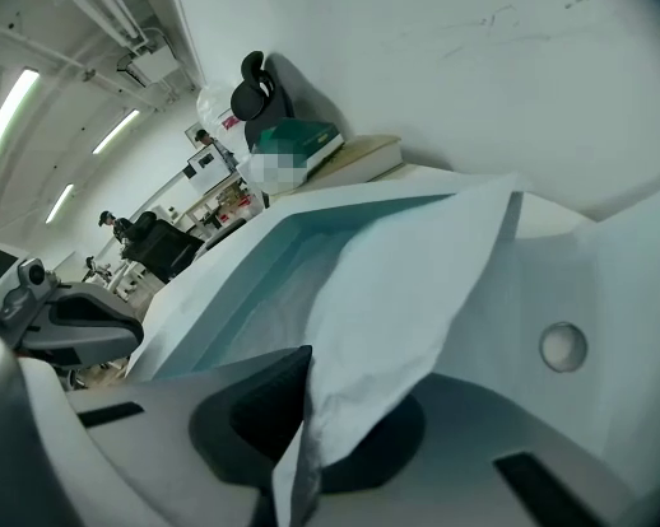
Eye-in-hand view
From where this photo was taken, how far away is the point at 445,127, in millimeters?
Approx. 222 mm
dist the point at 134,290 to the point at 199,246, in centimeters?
Approx. 347.3 cm
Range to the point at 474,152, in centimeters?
Approx. 20.9 cm
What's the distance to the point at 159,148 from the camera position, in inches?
Approx. 141.8 in
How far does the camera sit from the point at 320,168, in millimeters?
Approx. 288 mm
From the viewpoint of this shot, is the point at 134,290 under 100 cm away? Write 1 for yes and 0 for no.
0
